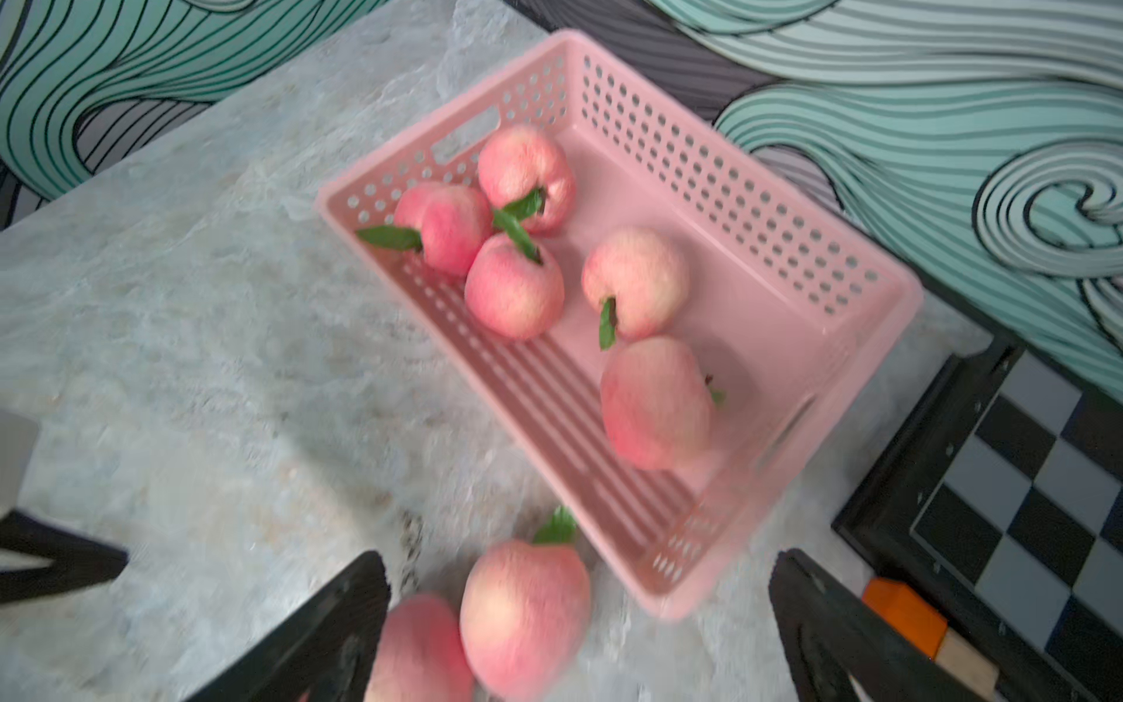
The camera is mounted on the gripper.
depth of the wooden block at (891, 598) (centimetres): 24.3
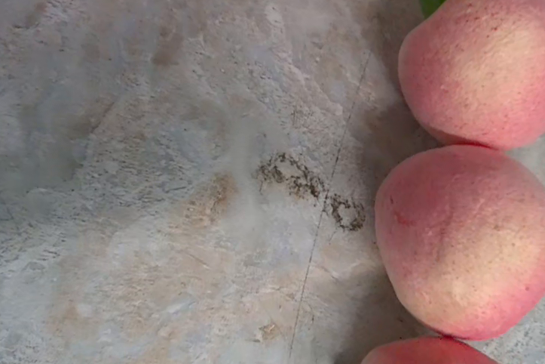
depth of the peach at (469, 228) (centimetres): 18.8
